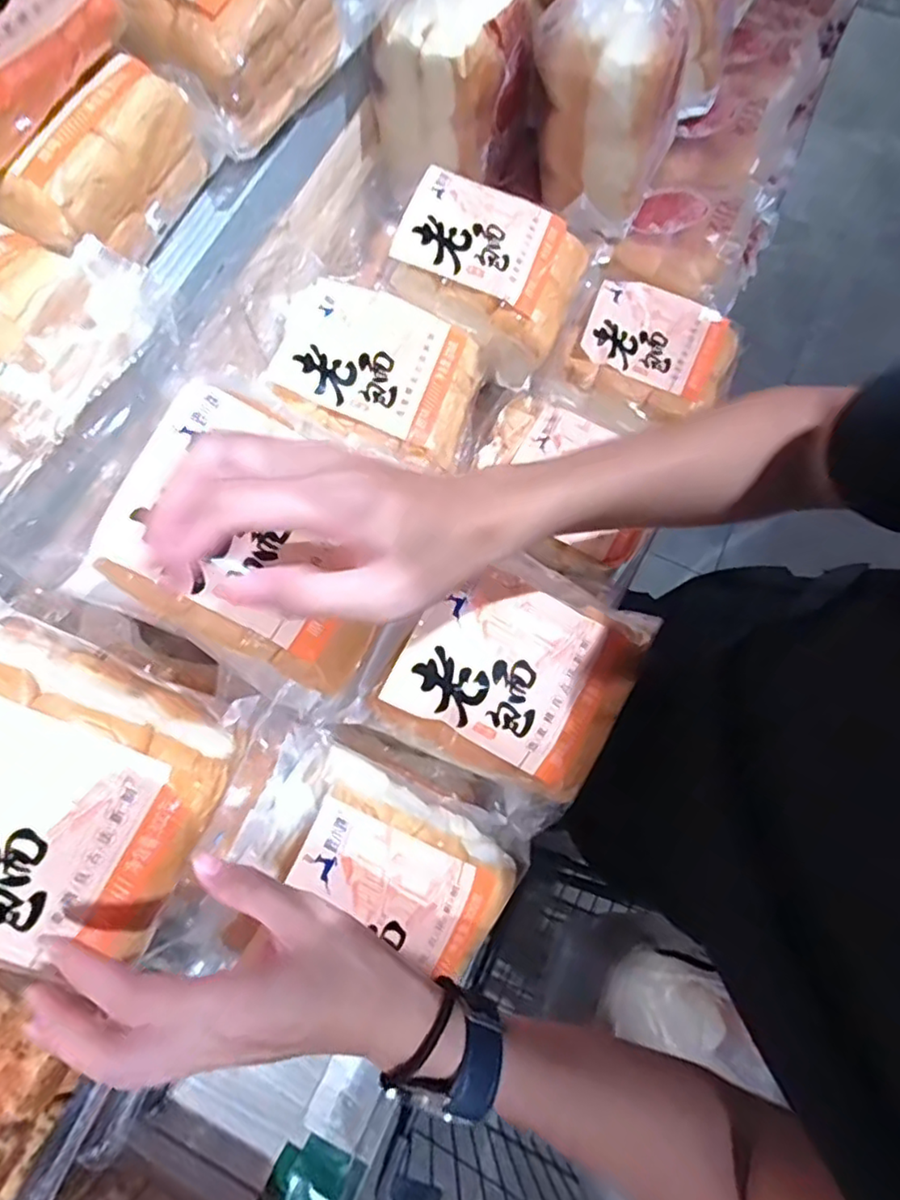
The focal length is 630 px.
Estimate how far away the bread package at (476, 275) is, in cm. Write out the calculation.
Endpoints: (392, 236), (566, 318)
Real size ≈ 18.0 cm
Size in the image = sqrt((566 - 392)^2 + (318 - 236)^2) = 192 px
Depth = focal length * real size / size in the image = 630 * 18.0 / 192 = 59.1 cm
